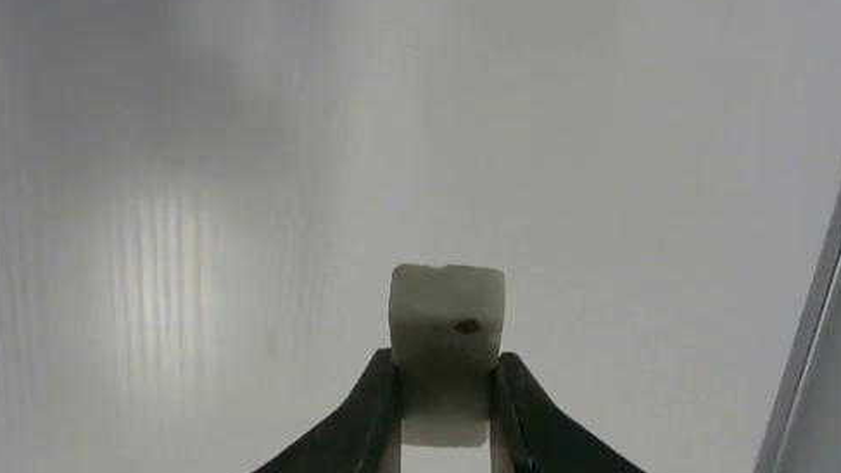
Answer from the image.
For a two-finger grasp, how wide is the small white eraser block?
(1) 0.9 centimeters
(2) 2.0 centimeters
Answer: 2
